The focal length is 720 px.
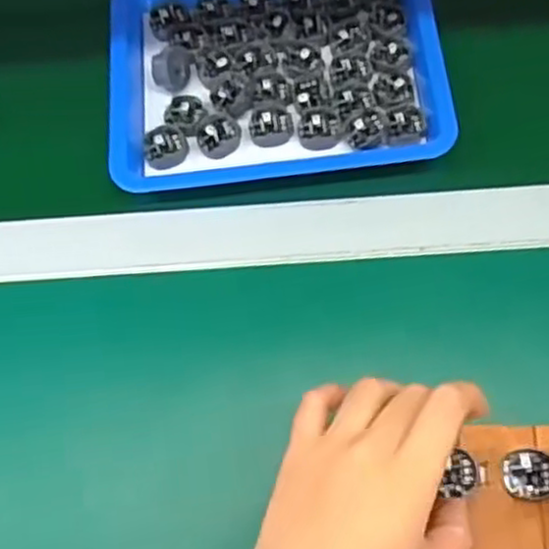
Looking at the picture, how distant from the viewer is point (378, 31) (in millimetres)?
486

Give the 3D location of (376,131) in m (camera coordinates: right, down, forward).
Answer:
(0.065, -0.091, 0.450)

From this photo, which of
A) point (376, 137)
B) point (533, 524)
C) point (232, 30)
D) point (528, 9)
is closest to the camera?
point (533, 524)

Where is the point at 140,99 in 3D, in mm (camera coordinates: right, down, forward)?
(-90, -118, 489)

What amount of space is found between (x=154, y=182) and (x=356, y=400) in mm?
213

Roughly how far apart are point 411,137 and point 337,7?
116 mm

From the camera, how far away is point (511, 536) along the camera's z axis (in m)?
0.354

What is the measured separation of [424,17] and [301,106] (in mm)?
102

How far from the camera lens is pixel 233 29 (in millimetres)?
498

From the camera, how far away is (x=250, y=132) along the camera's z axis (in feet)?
1.543

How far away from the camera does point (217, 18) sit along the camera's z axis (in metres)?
0.503

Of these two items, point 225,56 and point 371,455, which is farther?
point 225,56

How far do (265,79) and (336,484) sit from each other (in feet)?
0.935

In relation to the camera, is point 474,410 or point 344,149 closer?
point 474,410

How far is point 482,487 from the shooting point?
36.2cm

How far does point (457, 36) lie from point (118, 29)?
1025mm

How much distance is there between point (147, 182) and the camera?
46.4cm

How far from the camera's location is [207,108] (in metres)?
0.477

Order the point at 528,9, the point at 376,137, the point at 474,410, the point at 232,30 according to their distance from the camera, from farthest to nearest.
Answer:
1. the point at 528,9
2. the point at 232,30
3. the point at 376,137
4. the point at 474,410

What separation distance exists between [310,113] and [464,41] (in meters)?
1.005

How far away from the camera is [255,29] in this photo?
0.496m

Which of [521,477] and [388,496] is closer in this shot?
[388,496]

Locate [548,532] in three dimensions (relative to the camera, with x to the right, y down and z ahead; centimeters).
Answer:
(13.7, 12.9, 35.3)
